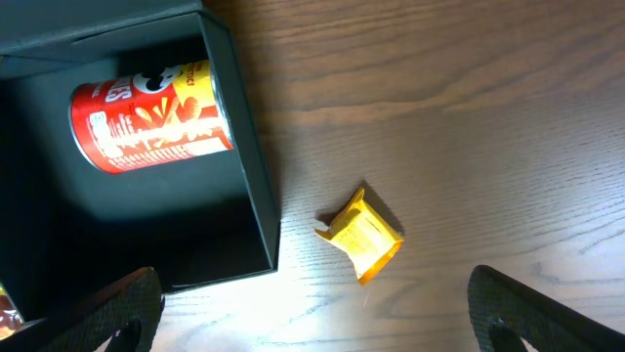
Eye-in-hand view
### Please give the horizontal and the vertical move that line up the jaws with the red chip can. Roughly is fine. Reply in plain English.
To face the red chip can head-on, the hand should translate 11 cm to the left and 2 cm up.

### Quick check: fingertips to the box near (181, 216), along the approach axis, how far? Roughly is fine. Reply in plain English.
The along-axis distance from the fingertips to the box works out to 18 cm.

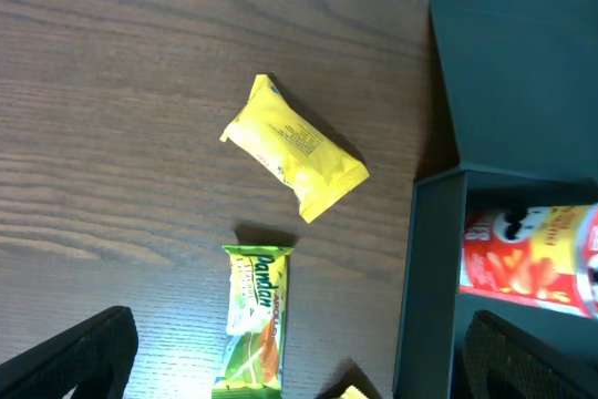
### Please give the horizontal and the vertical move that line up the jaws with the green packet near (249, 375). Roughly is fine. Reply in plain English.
To face the green packet near (249, 375) head-on, the hand should translate 4 cm to the left and 17 cm down.

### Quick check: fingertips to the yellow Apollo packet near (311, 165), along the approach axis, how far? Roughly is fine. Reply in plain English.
The along-axis distance from the fingertips to the yellow Apollo packet near (311, 165) works out to 19 cm.

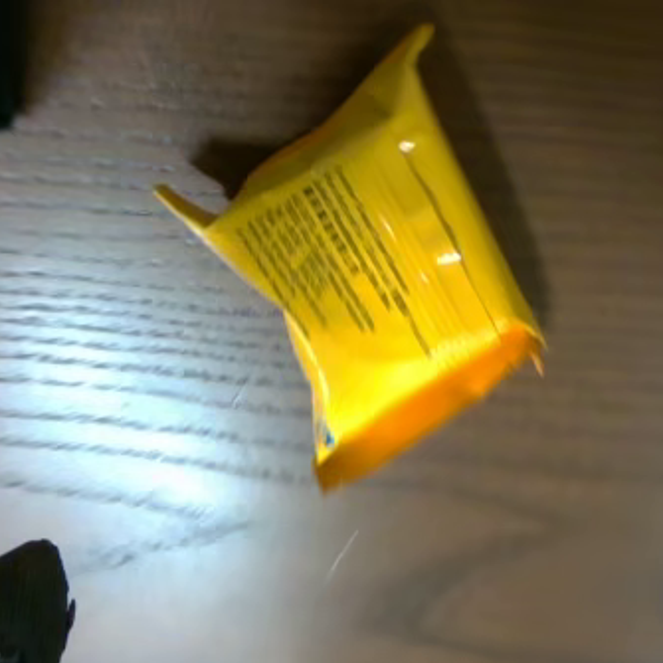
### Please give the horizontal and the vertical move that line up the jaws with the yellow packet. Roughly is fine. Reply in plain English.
To face the yellow packet head-on, the hand should translate 0 cm to the left and 4 cm up.

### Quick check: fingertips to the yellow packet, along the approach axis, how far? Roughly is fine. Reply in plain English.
The along-axis distance from the fingertips to the yellow packet works out to 4 cm.

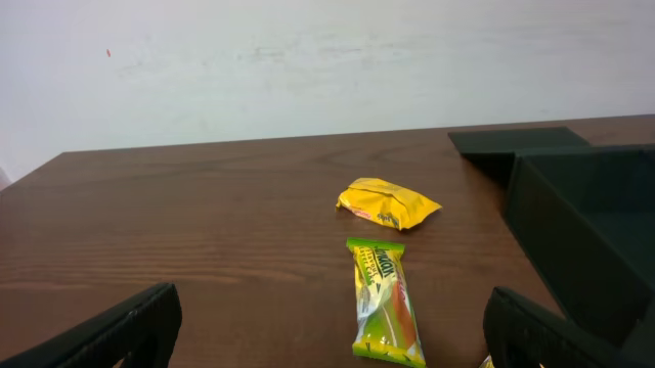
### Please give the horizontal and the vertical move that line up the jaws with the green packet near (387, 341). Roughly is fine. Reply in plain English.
To face the green packet near (387, 341) head-on, the hand should translate 4 cm to the right and 14 cm down.

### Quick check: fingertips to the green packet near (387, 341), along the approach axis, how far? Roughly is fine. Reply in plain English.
The along-axis distance from the fingertips to the green packet near (387, 341) works out to 9 cm.

